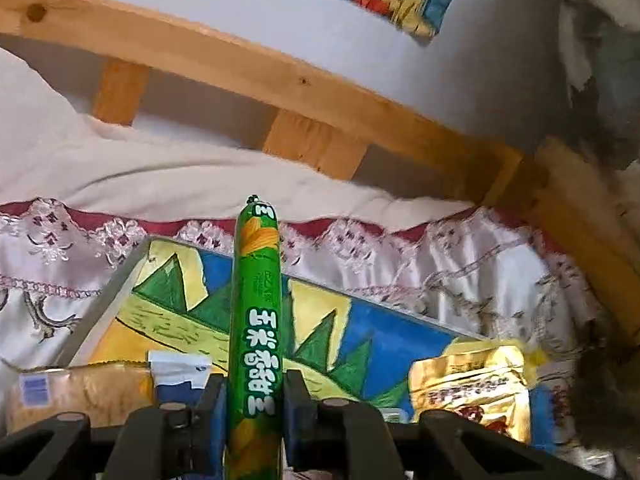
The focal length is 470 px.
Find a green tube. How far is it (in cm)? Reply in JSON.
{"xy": [256, 349], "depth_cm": 14.1}
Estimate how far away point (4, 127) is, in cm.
36.1
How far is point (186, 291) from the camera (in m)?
0.372
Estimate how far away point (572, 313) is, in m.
0.404
